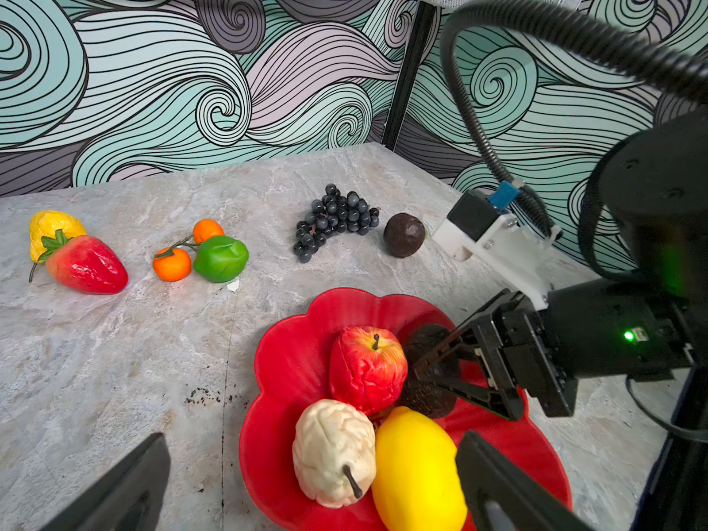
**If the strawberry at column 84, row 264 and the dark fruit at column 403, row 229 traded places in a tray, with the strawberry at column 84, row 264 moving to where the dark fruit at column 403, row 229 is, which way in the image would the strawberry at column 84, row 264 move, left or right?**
Right

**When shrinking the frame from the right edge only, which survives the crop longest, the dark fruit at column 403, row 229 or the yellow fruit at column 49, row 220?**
The yellow fruit

